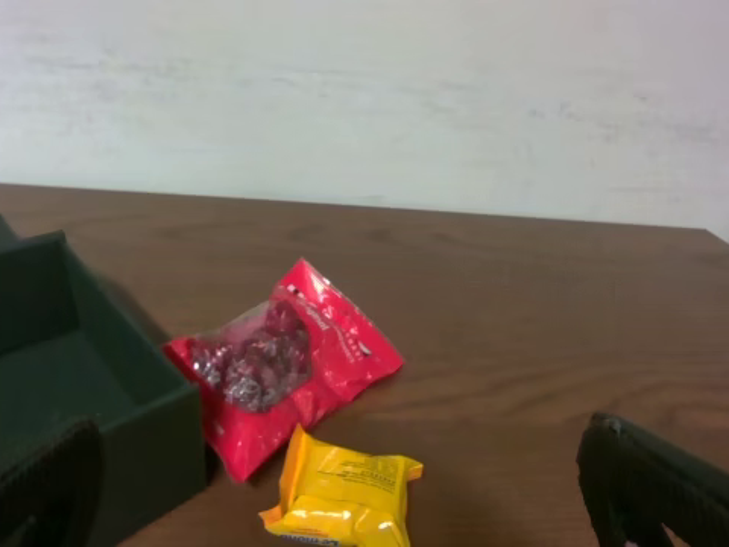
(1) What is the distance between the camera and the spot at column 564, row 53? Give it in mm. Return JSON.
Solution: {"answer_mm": 556}
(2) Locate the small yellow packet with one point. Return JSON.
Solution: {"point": [345, 486]}
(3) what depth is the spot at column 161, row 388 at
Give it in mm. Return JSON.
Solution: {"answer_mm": 251}
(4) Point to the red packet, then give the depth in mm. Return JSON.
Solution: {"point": [283, 362], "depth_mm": 309}
